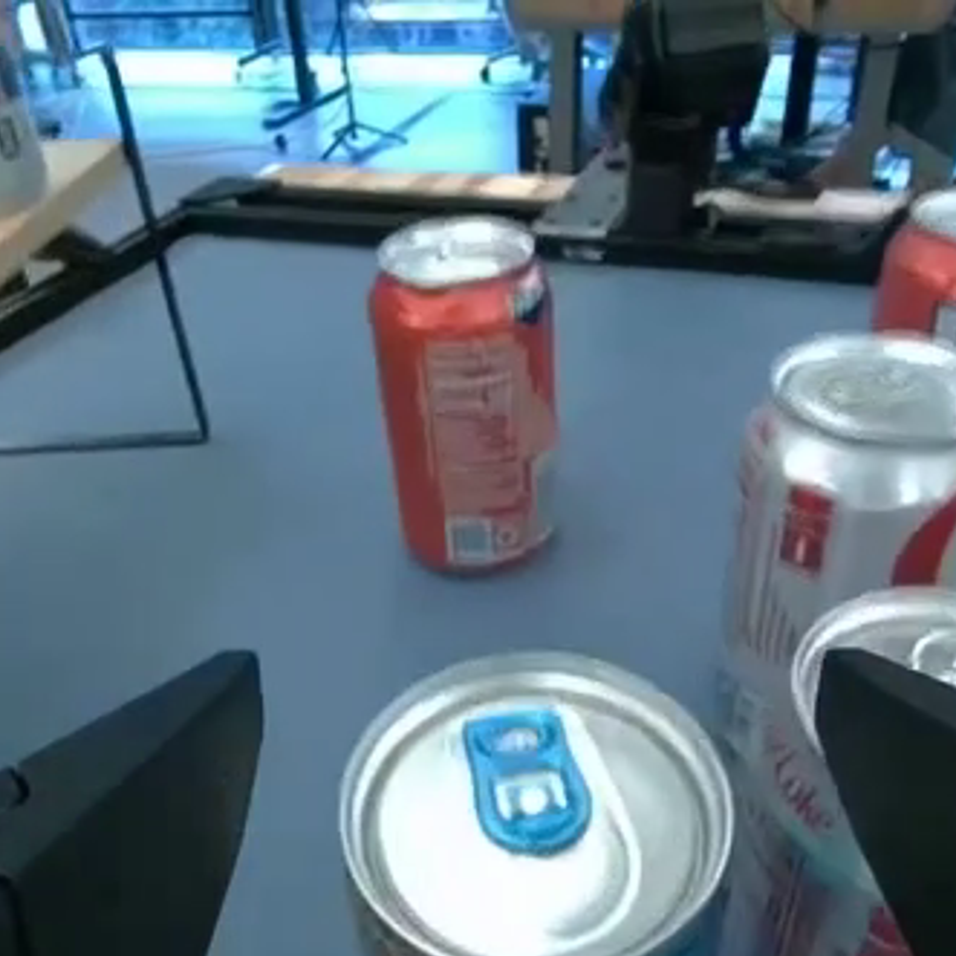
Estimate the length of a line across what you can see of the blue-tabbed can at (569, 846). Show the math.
Real span ≈ 5.0 cm
Opposite edges: (342, 846), (732, 846)
Span in the image = 732 - 342 = 390 px
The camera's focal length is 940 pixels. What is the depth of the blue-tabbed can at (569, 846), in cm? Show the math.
Distance from the camera = focal length × real span / span in the image = 940 × 5.0 / 390 = 12.1 cm
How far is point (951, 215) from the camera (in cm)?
32.2
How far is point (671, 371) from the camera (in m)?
0.523
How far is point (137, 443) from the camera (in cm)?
51.0
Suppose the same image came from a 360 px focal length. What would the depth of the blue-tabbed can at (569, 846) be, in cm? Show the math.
Distance from the camera = focal length × real span / span in the image = 360 × 5.0 / 390 = 4.6 cm
